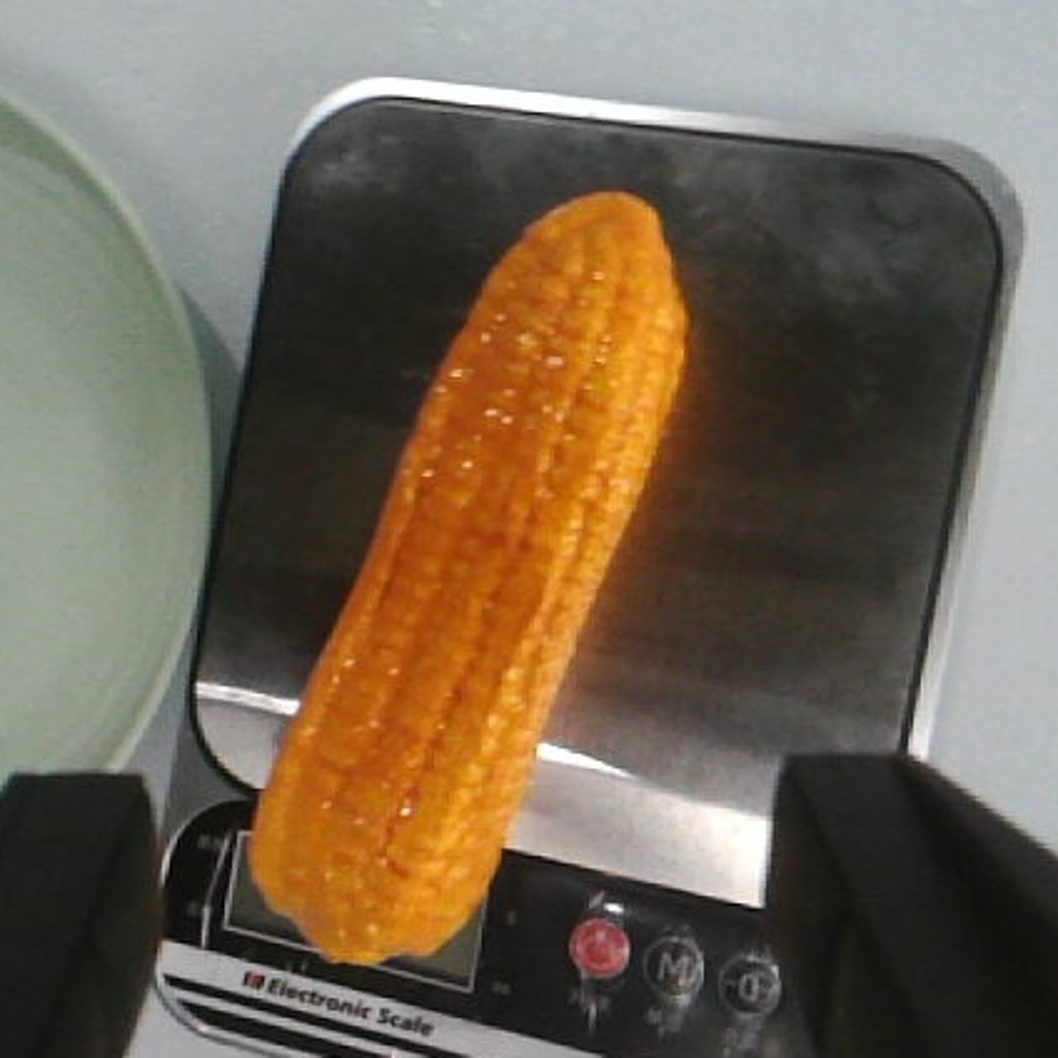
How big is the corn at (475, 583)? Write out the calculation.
True span: about 13.8 cm
Edge pixels: (329, 956), (629, 194)
Span in pixels = sqrt((629 - 329)^2 + (956 - 194)^2) = 819 px
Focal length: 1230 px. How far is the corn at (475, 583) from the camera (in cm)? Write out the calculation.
Distance from the camera = focal length * true span / span in pixels = 1230 * 13.8 / 819 = 20.7 cm
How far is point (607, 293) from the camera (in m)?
0.20
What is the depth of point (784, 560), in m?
0.23
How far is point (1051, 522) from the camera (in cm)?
25.3
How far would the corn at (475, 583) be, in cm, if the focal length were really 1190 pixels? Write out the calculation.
Distance from the camera = focal length * true span / span in pixels = 1190 * 13.8 / 819 = 20.1 cm
